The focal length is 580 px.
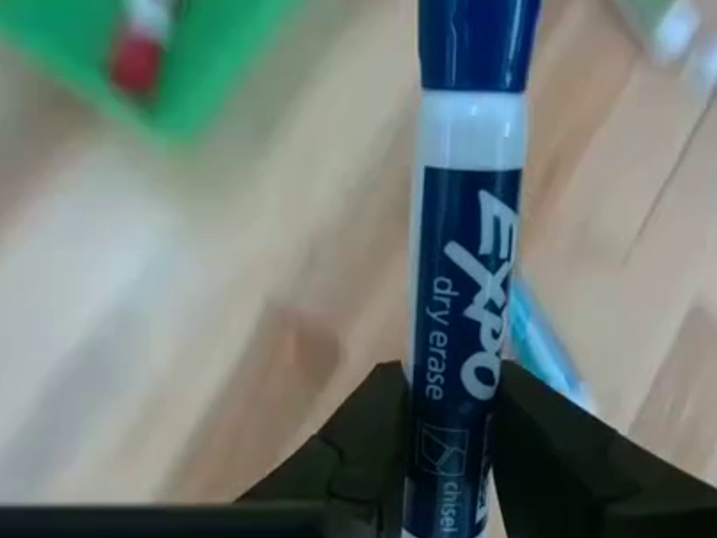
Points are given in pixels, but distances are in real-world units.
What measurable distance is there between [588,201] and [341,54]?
0.432 feet

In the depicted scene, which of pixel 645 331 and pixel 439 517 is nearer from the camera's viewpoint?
pixel 439 517

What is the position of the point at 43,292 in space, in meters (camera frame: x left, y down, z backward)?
(0.117, 0.009, -0.221)

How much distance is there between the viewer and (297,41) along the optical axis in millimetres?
250

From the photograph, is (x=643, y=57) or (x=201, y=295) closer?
(x=201, y=295)

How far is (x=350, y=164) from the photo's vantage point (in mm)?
248

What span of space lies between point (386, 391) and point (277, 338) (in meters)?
0.150

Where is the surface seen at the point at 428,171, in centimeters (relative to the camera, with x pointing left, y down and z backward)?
(-1.0, -1.4, -8.0)

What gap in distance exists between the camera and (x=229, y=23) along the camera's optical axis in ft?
0.801

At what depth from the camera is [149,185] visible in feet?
0.763

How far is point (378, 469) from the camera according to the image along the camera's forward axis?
64 mm

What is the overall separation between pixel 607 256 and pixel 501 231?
0.211m

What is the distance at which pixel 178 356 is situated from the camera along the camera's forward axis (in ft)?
0.744

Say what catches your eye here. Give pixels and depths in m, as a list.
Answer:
- blue marker [460, 304]: 0.081 m

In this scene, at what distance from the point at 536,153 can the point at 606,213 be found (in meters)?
0.045

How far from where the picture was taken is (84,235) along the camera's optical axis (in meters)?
0.226

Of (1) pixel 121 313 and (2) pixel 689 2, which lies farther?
(2) pixel 689 2

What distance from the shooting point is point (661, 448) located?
0.856 ft
